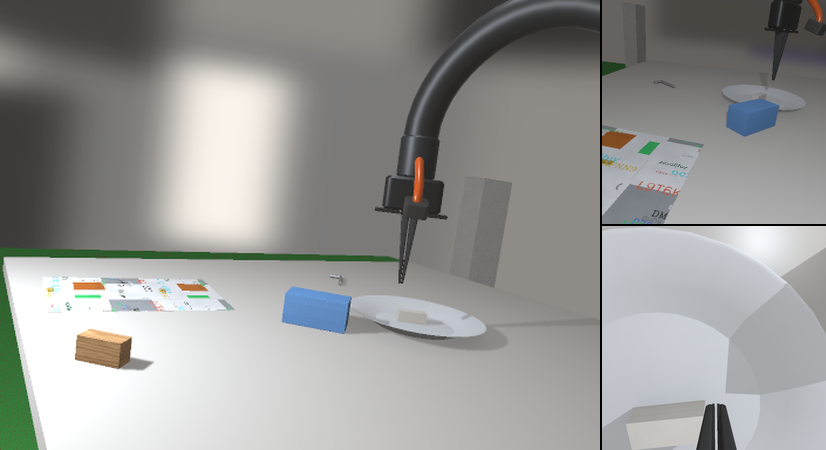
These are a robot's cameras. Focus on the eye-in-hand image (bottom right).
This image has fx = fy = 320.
You're looking through the wrist camera. How would you move to aim straight at the block at pixel <665, 425>?
a. 1.3in to the right, 1.8in up
b. 1.3in to the left, 1.8in down
c. 1.3in to the left, 1.8in up
d. 1.3in to the right, 1.8in down
b
From the fingertips, how far forward (along the gripper axis) is the block at pixel <665, 425>?
a. 0.5in
b. 4.9in
c. 1.0in
d. 2.3in
d
